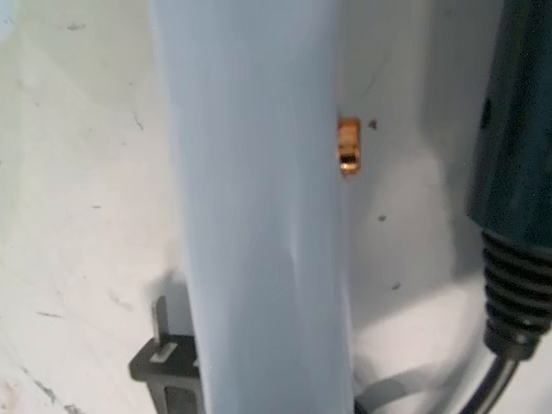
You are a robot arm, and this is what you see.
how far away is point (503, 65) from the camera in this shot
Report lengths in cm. about 8 centimetres
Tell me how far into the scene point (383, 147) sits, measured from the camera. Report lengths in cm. about 11 centimetres
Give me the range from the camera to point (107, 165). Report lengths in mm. about 125 millimetres
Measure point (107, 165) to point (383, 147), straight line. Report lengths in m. about 0.08 metres
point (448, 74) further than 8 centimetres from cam yes
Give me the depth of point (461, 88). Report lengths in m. about 0.10 metres
